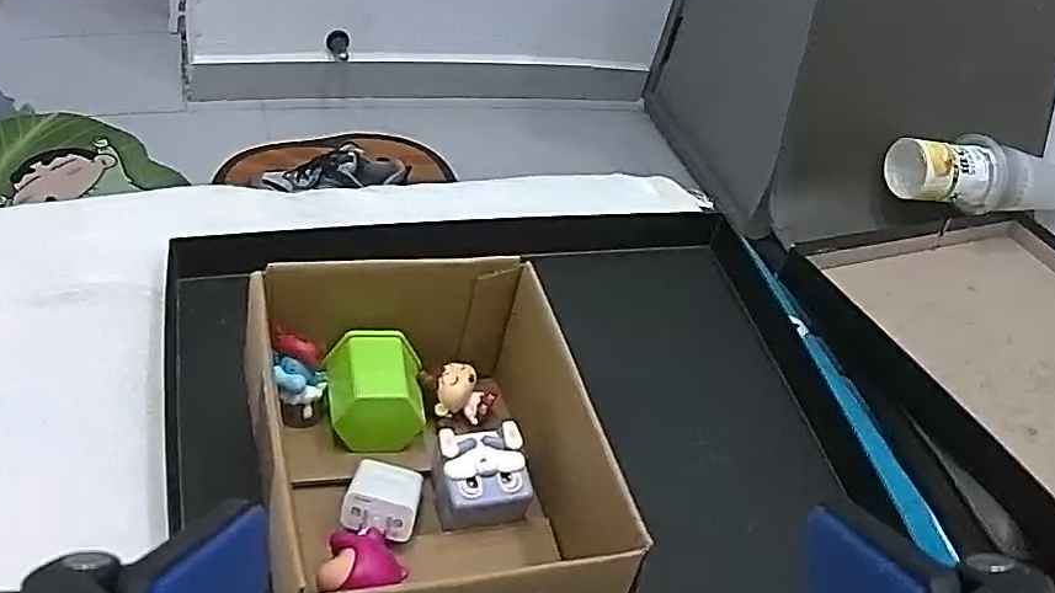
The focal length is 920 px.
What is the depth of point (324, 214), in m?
0.665
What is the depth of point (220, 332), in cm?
56.4
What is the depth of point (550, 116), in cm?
178.9
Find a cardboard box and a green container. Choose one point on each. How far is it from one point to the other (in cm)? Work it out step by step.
Cardboard box: pixel (541, 586), depth ≈ 37.9 cm
Green container: pixel (369, 368), depth ≈ 49.6 cm
Gap in the image plane ≈ 12.6 cm
Depth gap = 49.6 - 37.9 = 11.7 cm
Straight-line distance = sqrt(gap in the image plane^2 + depth gap^2) = sqrt(12.6^2 + 11.7^2) = 17.2 cm
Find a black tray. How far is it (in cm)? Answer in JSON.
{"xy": [725, 429], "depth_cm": 58.8}
